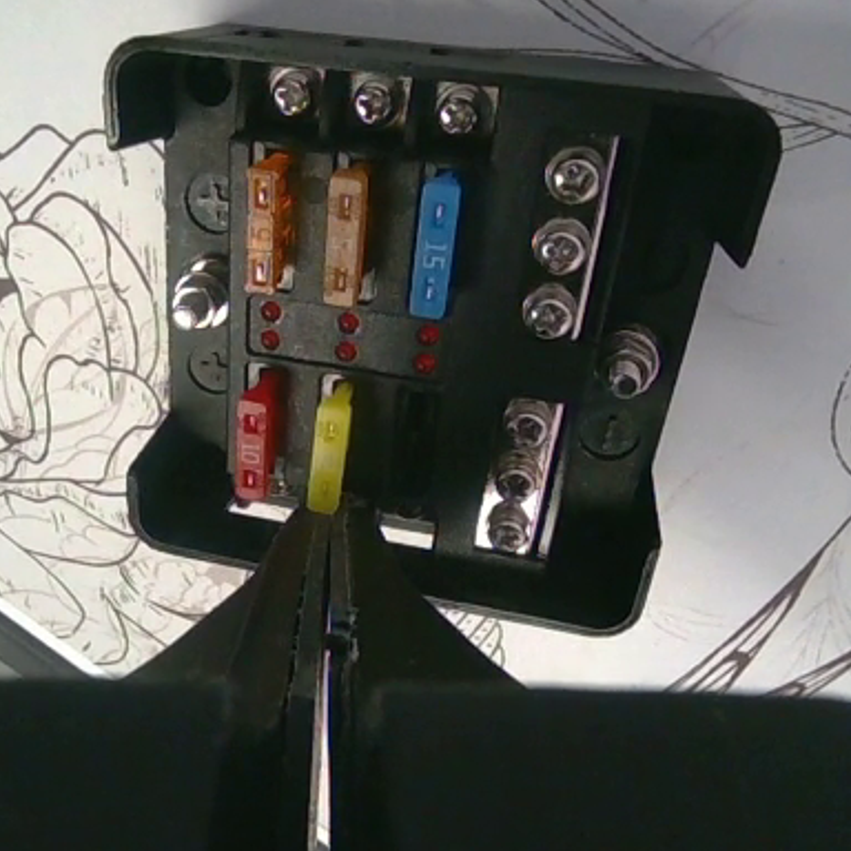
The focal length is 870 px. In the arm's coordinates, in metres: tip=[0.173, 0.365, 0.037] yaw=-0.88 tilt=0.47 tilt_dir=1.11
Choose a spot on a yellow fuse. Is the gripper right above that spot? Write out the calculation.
Yellow fuse: pixel (329, 450)
Spot straight below the gripper: (343, 444)
Error right in the picture ≈ 0.005 m
Error up in the picture ≈ 0.018 m
Picture right, in the arm's axes = (cos(yaw), sin(yaw)) = (cos(-0.88), sin(-0.88)) = (0.637, -0.771)
Picture up, in the arm's axes = (-sin(yaw), cos(yaw)) = (0.771, 0.637)
Move = error right × picture right + error up × picture up = 0.005 × (0.637, -0.771) + 0.018 × (0.771, 0.637) = (0.017, 0.008) m
Goal = tip + move = (0.173, 0.365) + (0.017, 0.008) = (0.190, 0.373) m
Distance to move = √(0.017² + 0.008²) = 0.019 m
Lined up (within 0.02 m)? 0.019 < 0.02, so yes
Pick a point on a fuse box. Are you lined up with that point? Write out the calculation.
Fuse box: pixel (433, 362)
Spot straight below the gripper: (343, 444)
Error right in the picture ≈ 0.020 m
Error up in the picture ≈ 0.032 m
Picture right, in the arm's axes = (cos(yaw), sin(yaw)) = (cos(-0.88), sin(-0.88)) = (0.637, -0.771)
Picture up, in the arm's axes = (-sin(yaw), cos(yaw)) = (0.771, 0.637)
Move = error right × picture right + error up × picture up = 0.020 × (0.637, -0.771) + 0.032 × (0.771, 0.637) = (0.037, 0.005) m
Goal = tip + move = (0.173, 0.365) + (0.037, 0.005) = (0.210, 0.370) m
Distance to move = √(0.037² + 0.005²) = 0.037 m
Lined up (within 0.02 m)? 0.037 ≥ 0.02, so no
